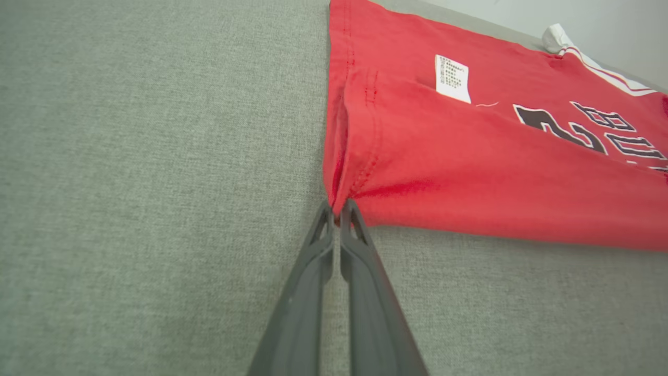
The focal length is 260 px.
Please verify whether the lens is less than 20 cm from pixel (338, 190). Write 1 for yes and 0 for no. 1
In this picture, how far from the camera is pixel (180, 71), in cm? Approximately 14.4 cm
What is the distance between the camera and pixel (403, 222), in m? Approximately 0.117 m
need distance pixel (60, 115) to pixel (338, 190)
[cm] Approximately 14.1 cm
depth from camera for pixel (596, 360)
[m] Approximately 0.107 m
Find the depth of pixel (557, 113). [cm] Approximately 19.1 cm
